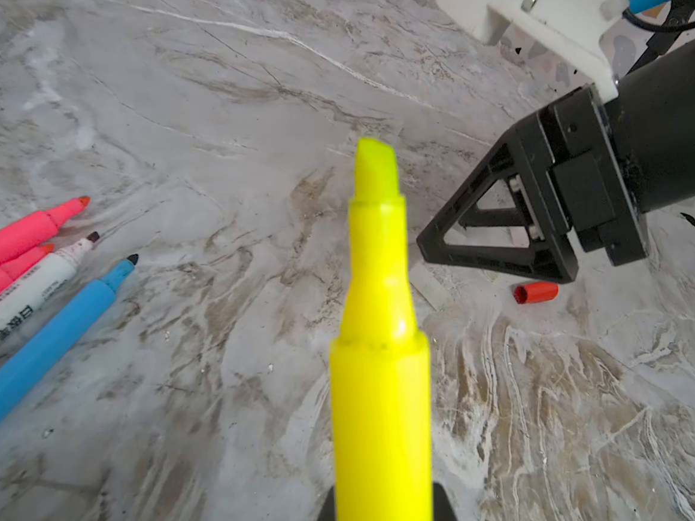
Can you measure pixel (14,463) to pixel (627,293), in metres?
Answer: 0.472
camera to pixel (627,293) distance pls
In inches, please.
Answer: 15.0
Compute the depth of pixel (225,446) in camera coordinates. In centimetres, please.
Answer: 21.2
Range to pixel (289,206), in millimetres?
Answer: 319
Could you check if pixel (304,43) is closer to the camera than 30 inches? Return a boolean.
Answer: True
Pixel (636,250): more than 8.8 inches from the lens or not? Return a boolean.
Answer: False
